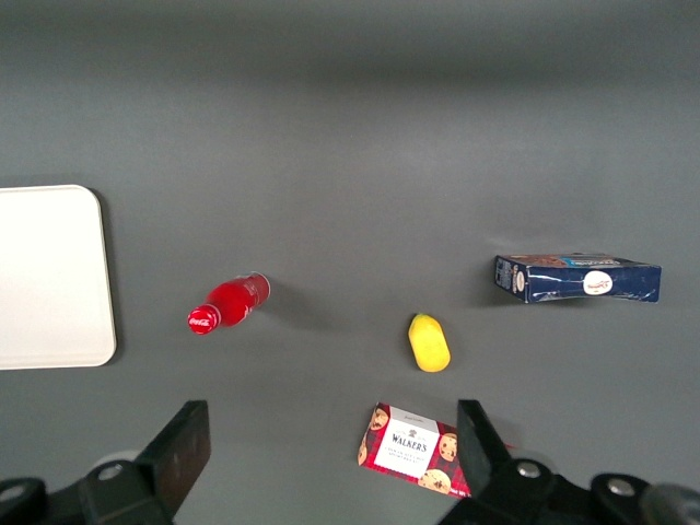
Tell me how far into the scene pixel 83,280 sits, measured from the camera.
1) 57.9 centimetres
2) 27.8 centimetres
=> 1
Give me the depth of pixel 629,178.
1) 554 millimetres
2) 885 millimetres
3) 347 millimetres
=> 1
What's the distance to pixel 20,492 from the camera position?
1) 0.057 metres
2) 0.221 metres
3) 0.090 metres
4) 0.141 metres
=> 3
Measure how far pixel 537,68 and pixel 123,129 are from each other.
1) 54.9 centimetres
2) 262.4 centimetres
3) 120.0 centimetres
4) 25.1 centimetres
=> 1
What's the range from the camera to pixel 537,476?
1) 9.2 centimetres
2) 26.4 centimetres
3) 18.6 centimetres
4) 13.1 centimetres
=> 1
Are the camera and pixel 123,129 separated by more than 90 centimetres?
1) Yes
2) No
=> 2
